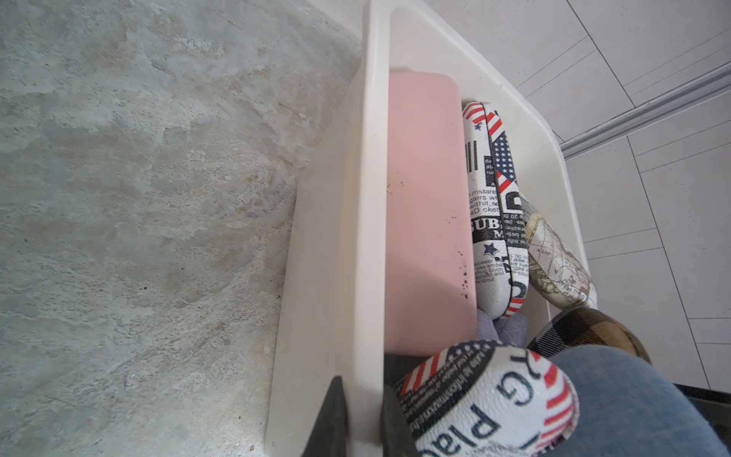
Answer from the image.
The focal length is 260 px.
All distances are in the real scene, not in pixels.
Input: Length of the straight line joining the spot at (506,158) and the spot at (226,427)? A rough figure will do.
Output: 29 centimetres or so.
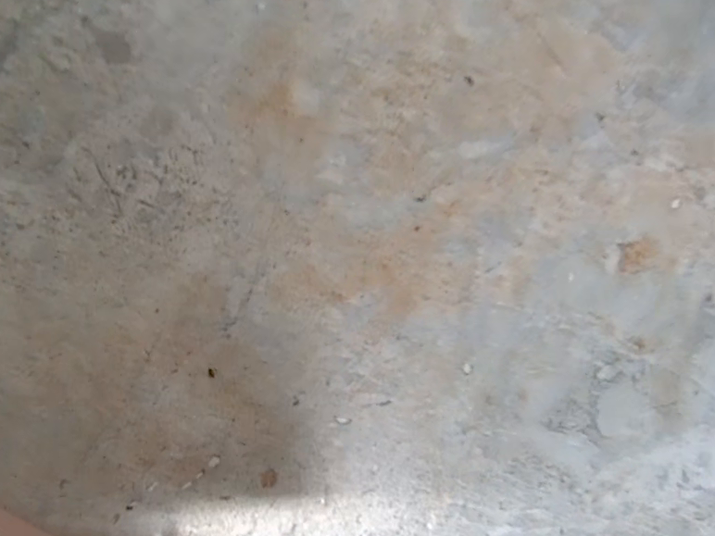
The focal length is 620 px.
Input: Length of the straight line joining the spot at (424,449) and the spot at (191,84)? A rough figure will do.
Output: 8 centimetres or so.
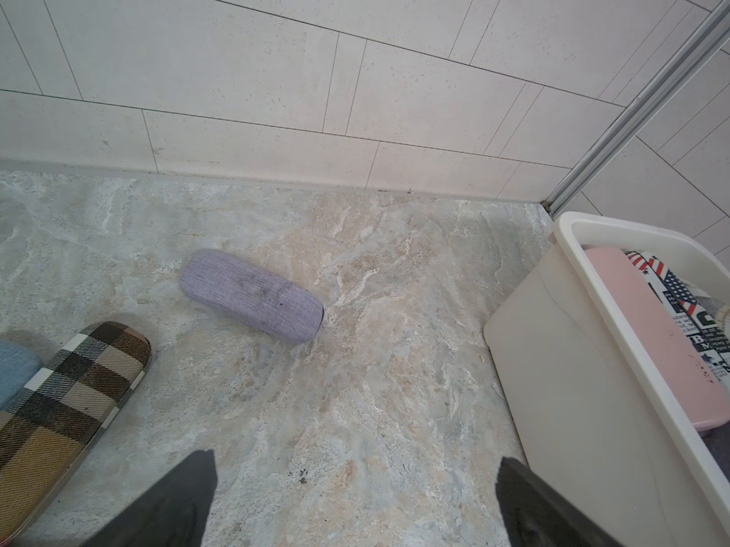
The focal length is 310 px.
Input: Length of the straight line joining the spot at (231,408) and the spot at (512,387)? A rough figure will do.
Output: 31 centimetres or so.
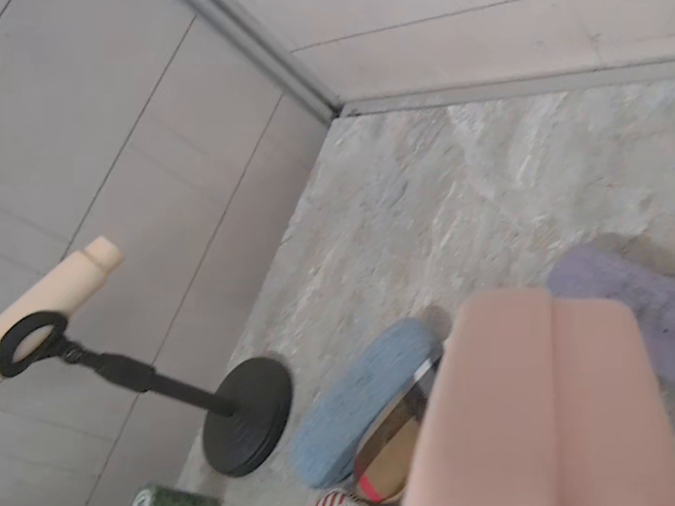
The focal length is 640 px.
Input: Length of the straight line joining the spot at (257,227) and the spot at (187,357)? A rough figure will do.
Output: 17 centimetres or so.
